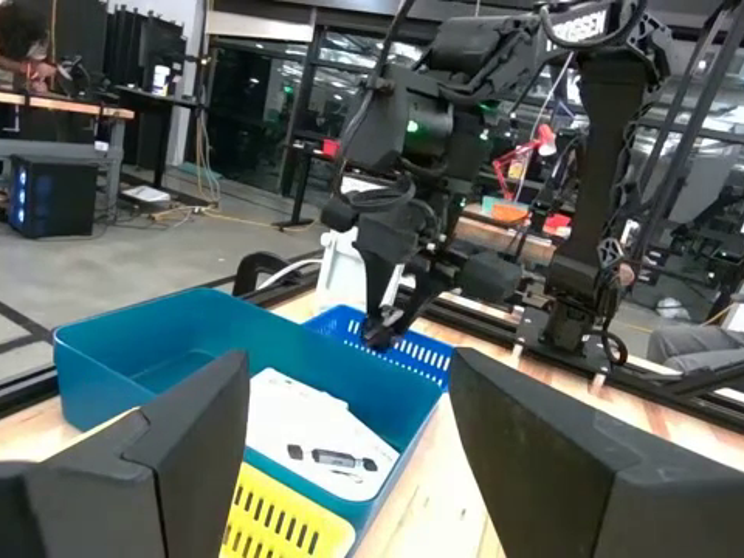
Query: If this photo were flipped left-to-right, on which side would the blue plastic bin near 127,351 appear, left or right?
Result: right
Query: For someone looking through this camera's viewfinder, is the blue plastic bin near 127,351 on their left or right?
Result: left
